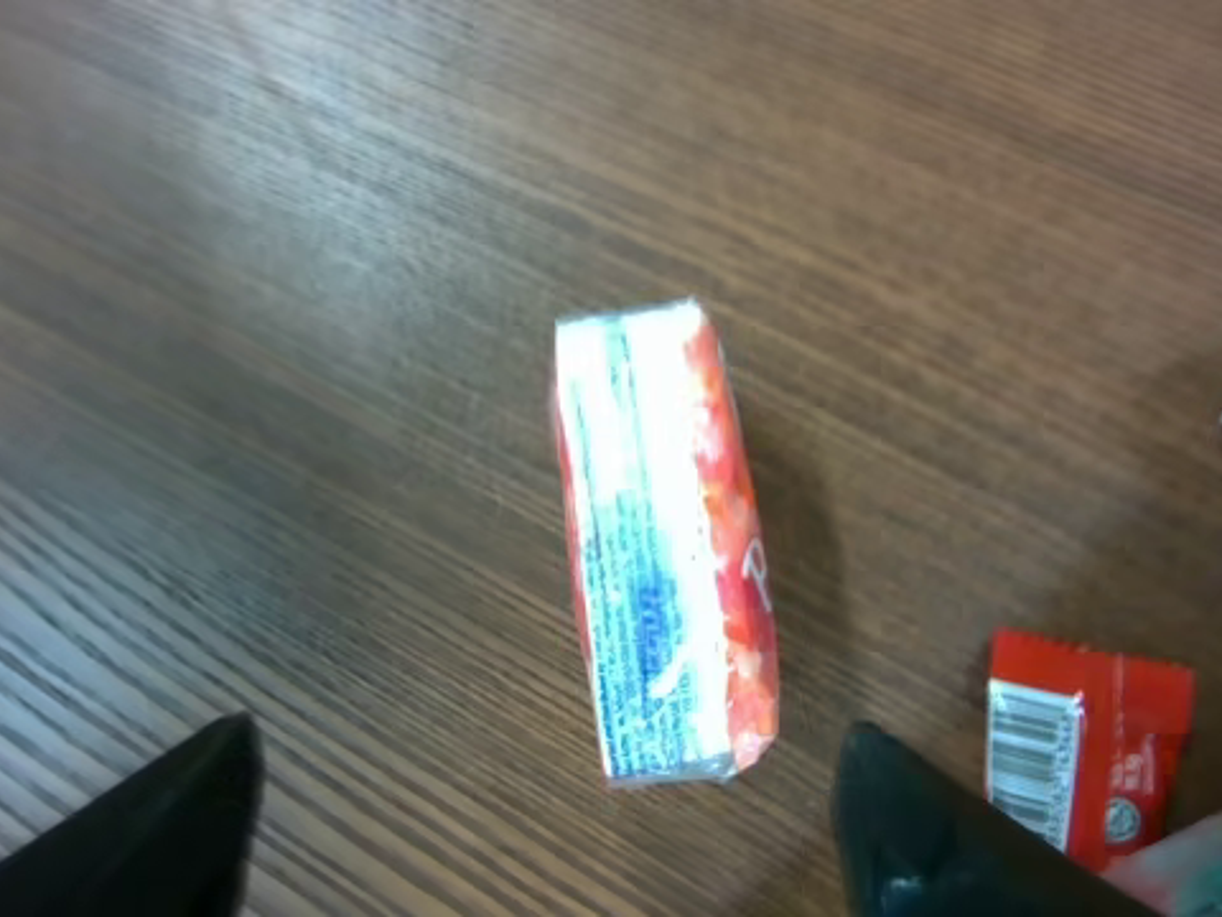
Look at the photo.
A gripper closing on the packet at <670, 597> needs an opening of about 2.8 centimetres.
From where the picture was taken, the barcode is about 15.7 centimetres away.
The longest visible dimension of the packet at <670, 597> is 7.1 centimetres.
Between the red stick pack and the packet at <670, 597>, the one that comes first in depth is the packet.
